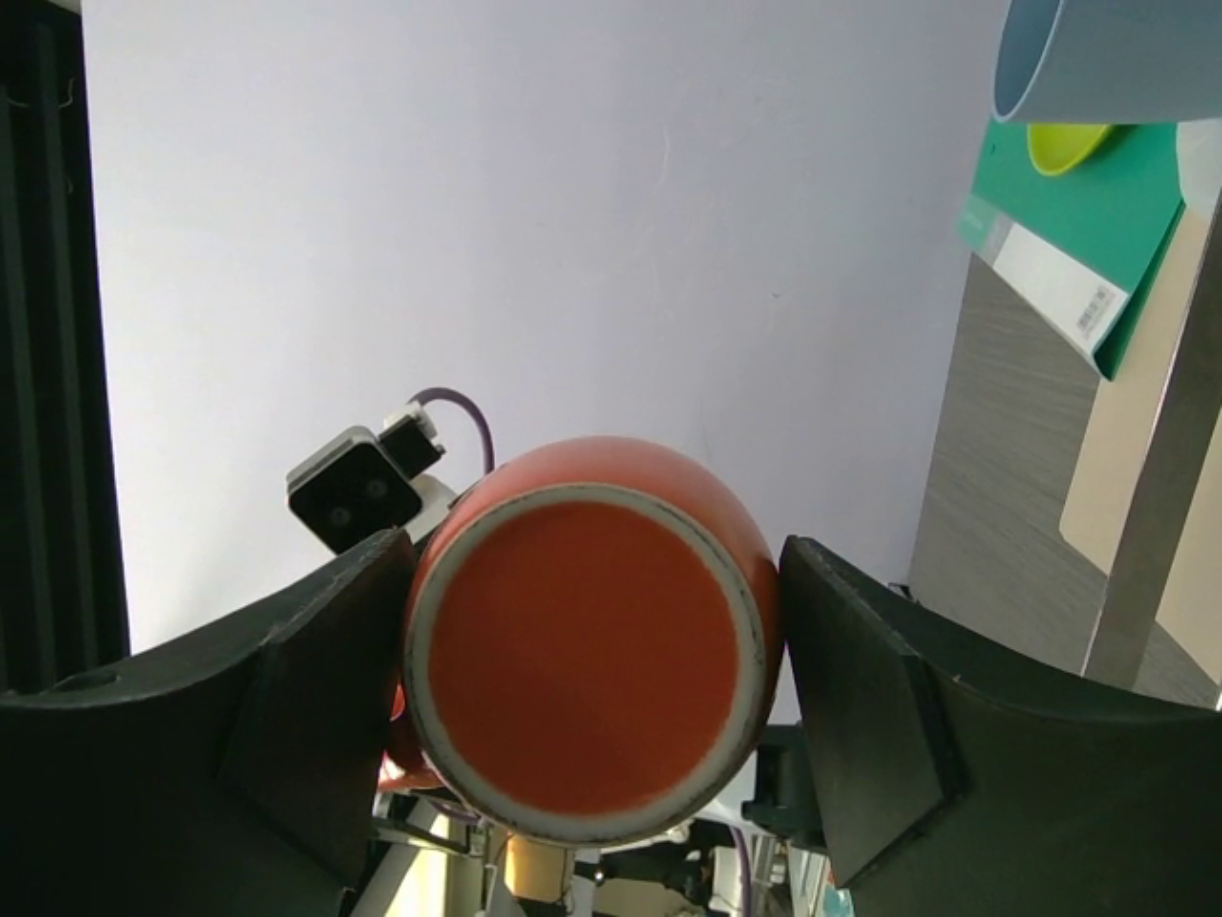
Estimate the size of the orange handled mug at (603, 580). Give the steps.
Actual size ≈ 6.3 cm
Opposite edges: (552, 842), (632, 439)
Size in pixels = √((632 − 552)² + (842 − 439)²) = 411 px
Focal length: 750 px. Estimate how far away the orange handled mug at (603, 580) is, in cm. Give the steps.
Depth = focal length × actual size / size in pixels = 750 × 6.3 / 411 = 11.5 cm
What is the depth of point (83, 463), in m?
2.047
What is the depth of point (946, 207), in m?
0.693
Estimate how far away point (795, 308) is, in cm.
73.6
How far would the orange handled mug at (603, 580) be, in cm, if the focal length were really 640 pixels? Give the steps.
Depth = focal length × actual size / size in pixels = 640 × 6.3 / 411 = 9.8 cm
